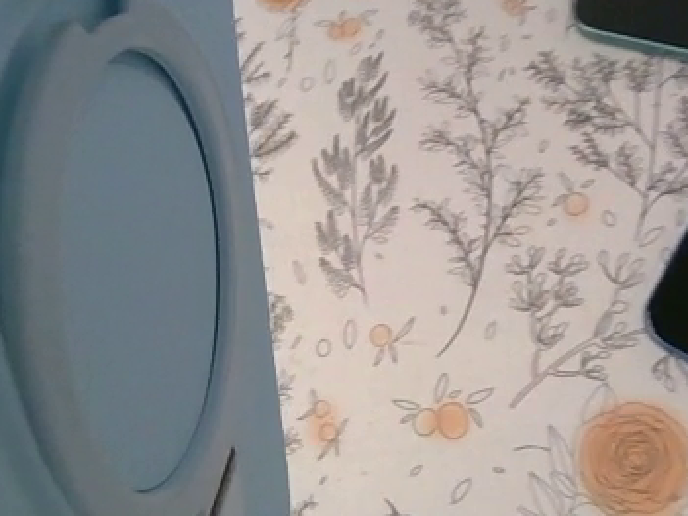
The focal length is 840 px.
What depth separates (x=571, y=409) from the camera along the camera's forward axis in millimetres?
294

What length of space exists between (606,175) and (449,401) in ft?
0.343

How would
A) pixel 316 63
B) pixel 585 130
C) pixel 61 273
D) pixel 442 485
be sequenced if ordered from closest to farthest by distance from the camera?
pixel 61 273 → pixel 442 485 → pixel 585 130 → pixel 316 63

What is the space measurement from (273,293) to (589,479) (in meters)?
0.140

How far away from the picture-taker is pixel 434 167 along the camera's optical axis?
33.8cm

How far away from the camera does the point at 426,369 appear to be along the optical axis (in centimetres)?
31.5

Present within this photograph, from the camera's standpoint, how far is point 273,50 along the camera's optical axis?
379 millimetres

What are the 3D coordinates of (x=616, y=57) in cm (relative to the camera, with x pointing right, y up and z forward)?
(11.1, 8.1, 32.7)

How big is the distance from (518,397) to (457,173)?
0.092 m

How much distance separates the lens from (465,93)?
0.344m

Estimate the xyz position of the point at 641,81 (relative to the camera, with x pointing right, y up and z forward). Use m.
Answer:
(0.119, 0.070, 0.321)

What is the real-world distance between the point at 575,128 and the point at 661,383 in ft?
0.343

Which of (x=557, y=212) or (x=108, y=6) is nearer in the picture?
(x=108, y=6)

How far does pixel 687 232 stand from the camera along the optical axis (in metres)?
0.292

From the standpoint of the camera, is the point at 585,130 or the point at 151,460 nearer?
the point at 151,460

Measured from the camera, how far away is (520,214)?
32.1 centimetres

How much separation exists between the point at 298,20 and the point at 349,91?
0.047m

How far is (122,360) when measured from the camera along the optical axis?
3.48 inches

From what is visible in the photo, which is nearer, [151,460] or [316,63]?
[151,460]

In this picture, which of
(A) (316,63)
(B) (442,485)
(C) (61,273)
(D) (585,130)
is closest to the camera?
(C) (61,273)

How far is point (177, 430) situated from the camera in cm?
10.1

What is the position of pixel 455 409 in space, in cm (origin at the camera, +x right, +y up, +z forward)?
(4.1, -5.5, 30.7)

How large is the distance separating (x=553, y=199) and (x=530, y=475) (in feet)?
0.338
